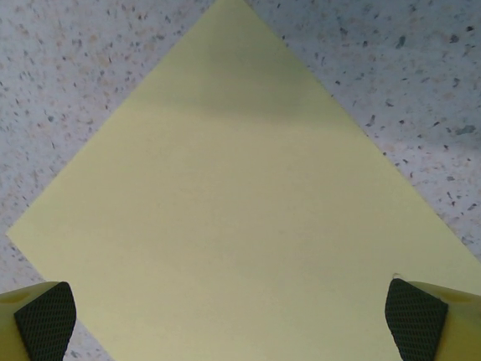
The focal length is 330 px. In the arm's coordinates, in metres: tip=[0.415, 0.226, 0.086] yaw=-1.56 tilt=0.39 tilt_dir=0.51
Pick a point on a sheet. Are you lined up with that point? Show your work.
Sheet: pixel (241, 223)
Going straight down, the gripper lands at: (258, 228)
Gap right in the picture ≈ -0.008 m
Gap up in the picture ≈ 0.002 m
Picture right, in the arm's axes = (cos(yaw), sin(yaw)) = (cos(-1.56), sin(-1.56)) = (0.011, -1.000)
Picture up, in the arm's axes = (-sin(yaw), cos(yaw)) = (1.000, 0.011)
Move = gap right * picture right + gap up * picture up = -0.008 * (0.011, -1.000) + 0.002 * (1.000, 0.011) = (0.002, 0.008) m
Target = tip + move = (0.415, 0.226) + (0.002, 0.008) = (0.417, 0.234) m
Length of the move = sqrt(0.002^2 + 0.008^2) = 0.008 m
Lined up (within 0.02 m)? 0.008 < 0.02, so yes
